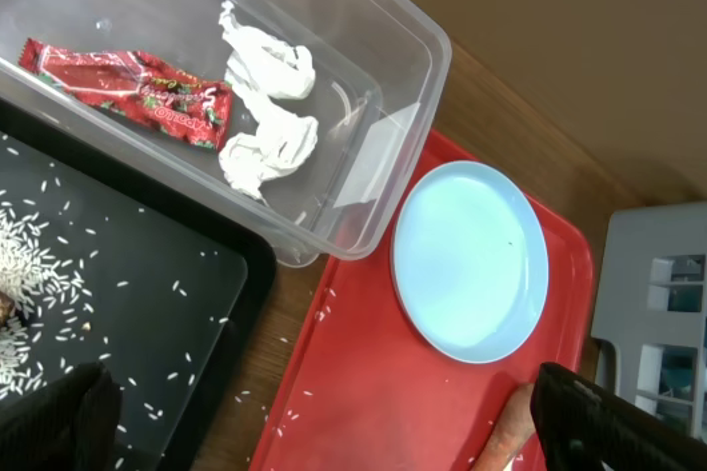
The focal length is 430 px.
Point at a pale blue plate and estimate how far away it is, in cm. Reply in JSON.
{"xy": [468, 239], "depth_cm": 41.8}
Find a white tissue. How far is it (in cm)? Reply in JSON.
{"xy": [274, 64], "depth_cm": 32.1}
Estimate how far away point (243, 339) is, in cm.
29.2
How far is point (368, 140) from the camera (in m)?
0.346
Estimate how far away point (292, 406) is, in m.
0.329
